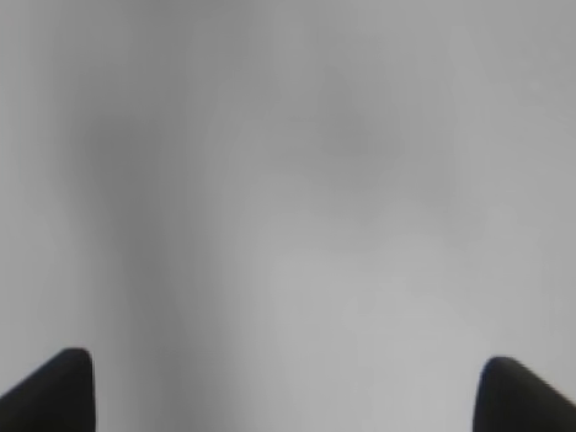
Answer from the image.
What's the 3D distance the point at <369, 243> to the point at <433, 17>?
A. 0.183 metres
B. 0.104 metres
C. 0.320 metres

B

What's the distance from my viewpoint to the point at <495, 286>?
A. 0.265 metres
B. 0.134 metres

A

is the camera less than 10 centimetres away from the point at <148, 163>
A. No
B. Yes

A

